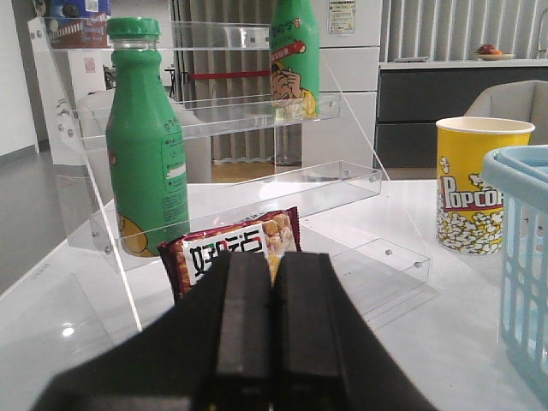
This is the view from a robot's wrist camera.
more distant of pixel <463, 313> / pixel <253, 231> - pixel <463, 313>
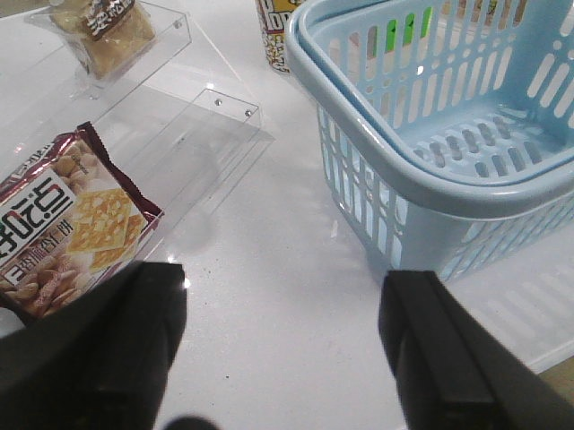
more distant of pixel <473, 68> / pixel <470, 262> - pixel <473, 68>
